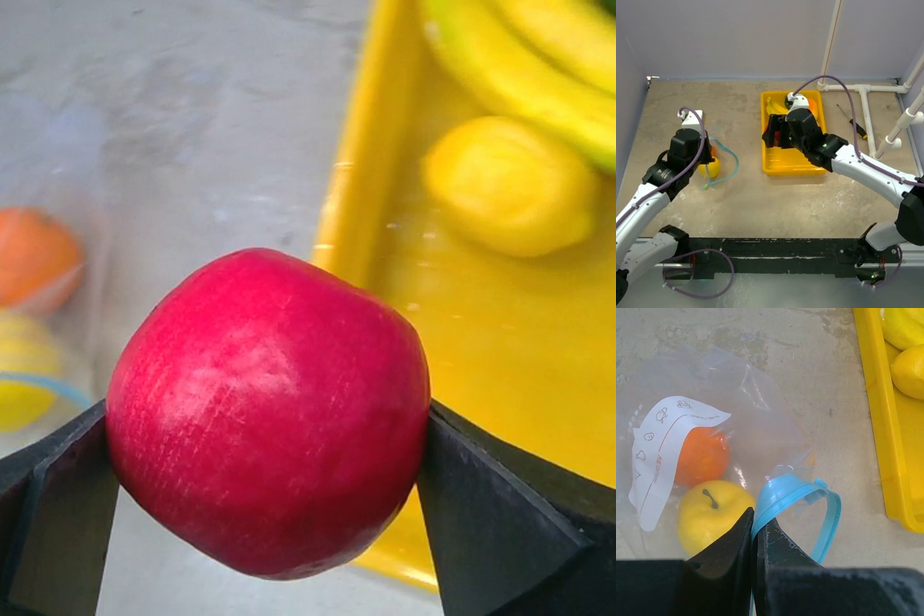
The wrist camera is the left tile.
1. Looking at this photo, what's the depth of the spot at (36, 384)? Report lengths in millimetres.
332 mm
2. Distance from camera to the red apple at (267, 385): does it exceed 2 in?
Yes
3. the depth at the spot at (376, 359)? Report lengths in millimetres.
111 mm
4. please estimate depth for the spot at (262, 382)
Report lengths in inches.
4.0 in
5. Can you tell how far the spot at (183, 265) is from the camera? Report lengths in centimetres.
38.0 cm
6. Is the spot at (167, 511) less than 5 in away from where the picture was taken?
Yes
